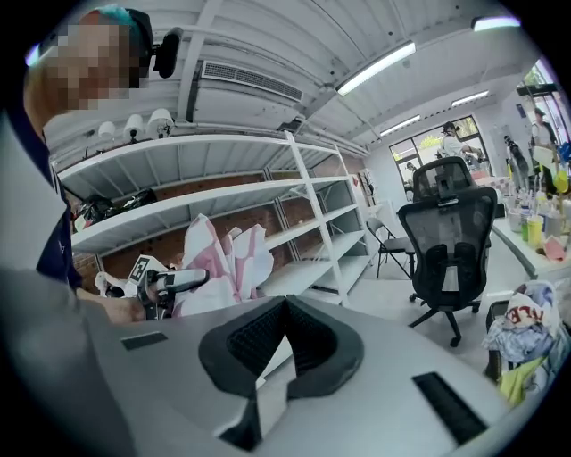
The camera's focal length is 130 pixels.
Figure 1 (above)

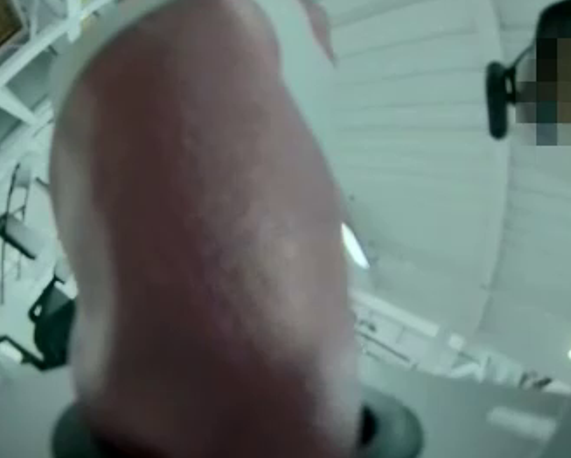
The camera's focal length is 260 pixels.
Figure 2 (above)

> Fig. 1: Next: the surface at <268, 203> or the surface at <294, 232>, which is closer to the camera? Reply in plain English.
I'd say the surface at <294, 232>.
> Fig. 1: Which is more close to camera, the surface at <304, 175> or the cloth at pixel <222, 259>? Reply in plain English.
Looks like the cloth at pixel <222, 259>.
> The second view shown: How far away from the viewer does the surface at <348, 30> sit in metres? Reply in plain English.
The camera is 1.57 m from the surface at <348, 30>.
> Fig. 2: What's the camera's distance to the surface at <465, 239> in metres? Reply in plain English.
The surface at <465, 239> sits about 2.51 m away.
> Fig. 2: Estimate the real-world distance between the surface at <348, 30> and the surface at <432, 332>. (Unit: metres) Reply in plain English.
approx 4.40 m
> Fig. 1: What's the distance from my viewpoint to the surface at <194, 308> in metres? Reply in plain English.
Roughly 0.17 m.
